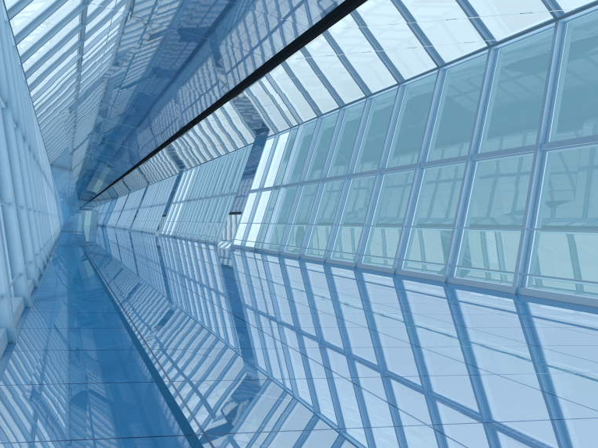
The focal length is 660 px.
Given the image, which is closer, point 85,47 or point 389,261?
point 85,47

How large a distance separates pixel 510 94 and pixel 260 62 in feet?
118

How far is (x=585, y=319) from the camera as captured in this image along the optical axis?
26.1 ft

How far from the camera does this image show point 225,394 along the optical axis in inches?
148

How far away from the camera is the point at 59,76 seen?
16303mm

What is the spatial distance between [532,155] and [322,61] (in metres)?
34.6

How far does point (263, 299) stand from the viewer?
8448mm

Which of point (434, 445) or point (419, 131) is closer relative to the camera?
point (434, 445)

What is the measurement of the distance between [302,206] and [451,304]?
101ft

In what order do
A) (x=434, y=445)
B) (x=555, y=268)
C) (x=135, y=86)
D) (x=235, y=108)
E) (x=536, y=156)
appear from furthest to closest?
(x=555, y=268) > (x=235, y=108) > (x=135, y=86) > (x=536, y=156) > (x=434, y=445)

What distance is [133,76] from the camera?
1455cm

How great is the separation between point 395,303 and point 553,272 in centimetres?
3737

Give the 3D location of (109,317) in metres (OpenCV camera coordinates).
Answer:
(-1.69, 0.79, 6.34)

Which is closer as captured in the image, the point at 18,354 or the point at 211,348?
the point at 18,354

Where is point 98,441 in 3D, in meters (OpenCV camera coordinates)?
(-0.78, 0.80, 2.92)

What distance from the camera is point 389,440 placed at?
124 inches

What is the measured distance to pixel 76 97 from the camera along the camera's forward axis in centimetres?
1864

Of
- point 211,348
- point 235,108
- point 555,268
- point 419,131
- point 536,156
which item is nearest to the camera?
point 211,348

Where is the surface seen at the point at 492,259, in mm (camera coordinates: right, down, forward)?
(10965, 1730, 40702)

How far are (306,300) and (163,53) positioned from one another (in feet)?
19.4

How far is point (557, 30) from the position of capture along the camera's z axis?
37.0 ft

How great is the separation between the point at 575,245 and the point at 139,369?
43769 mm

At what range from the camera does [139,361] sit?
14.7 feet
